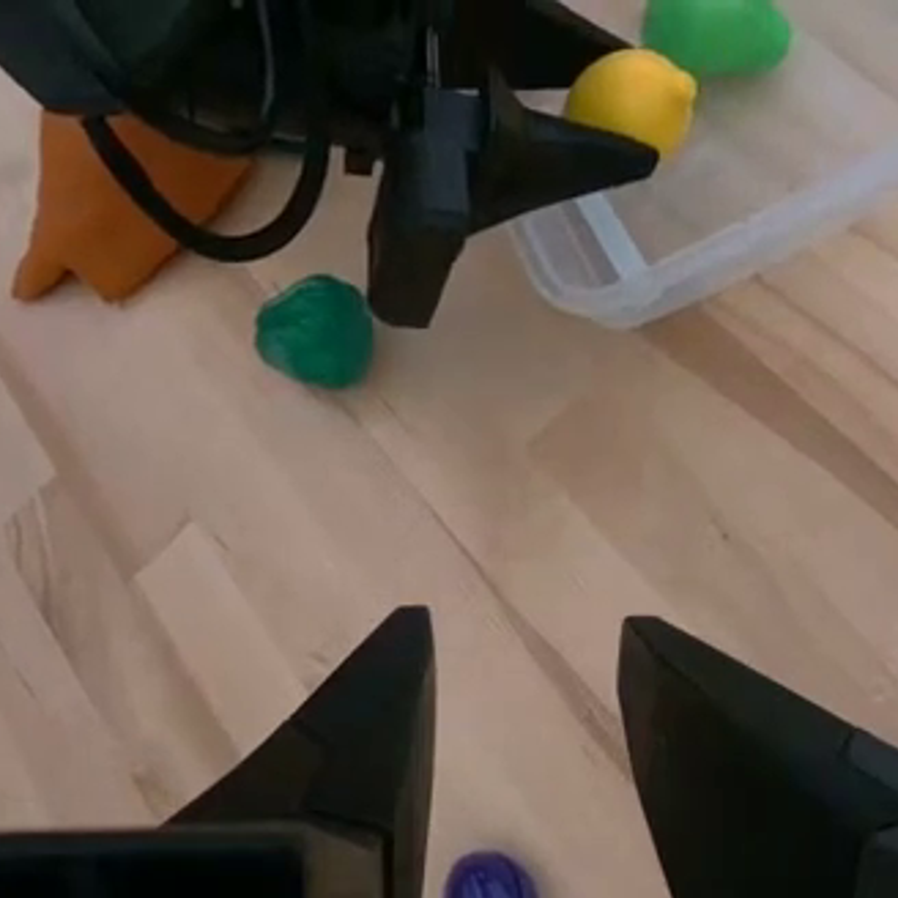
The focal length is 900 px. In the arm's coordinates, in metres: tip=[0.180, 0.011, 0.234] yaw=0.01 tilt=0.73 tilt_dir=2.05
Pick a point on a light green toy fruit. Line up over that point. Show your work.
Light green toy fruit: pixel (696, 45)
Spot straight below the gripper: (716, 725)
Gap right in the image ≈ 0.019 m, ignoring height (the point only appears left of the landing spot because of the viewpoint)
Gap up in the image ≈ 0.266 m
Image right, in the arm's axes = (cos(yaw), sin(yaw)) = (cos(0.01), sin(0.01)) = (1.000, 0.010)
Image up, in the arm's axes = (-sin(yaw), cos(yaw)) = (-0.010, 1.000)
Move = gap right × image right + gap up × image up = 0.019 × (1.000, 0.010) + 0.266 × (-0.010, 1.000) = (0.016, 0.266) m
Target = tip + move = (0.180, 0.011) + (0.016, 0.266) = (0.196, 0.277) m
Length of the move = √(0.016² + 0.266²) = 0.266 m
Lined up already (within 0.02 m)? 0.266 ≥ 0.02, so no
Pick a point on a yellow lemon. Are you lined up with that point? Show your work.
Yellow lemon: pixel (631, 97)
Spot straight below the gripper: (716, 725)
Gap right in the image ≈ -0.003 m
Gap up in the image ≈ 0.208 m
Image right, in the arm's axes = (cos(yaw), sin(yaw)) = (cos(0.01), sin(0.01)) = (1.000, 0.010)
Image up, in the arm's axes = (-sin(yaw), cos(yaw)) = (-0.010, 1.000)
Move = gap right × image right + gap up × image up = -0.003 × (1.000, 0.010) + 0.208 × (-0.010, 1.000) = (-0.005, 0.208) m
Target = tip + move = (0.180, 0.011) + (-0.005, 0.208) = (0.175, 0.219) m
Length of the move = √((-0.005)² + 0.208²) = 0.208 m
Lined up (within 0.02 m)? 0.208 ≥ 0.02, so no
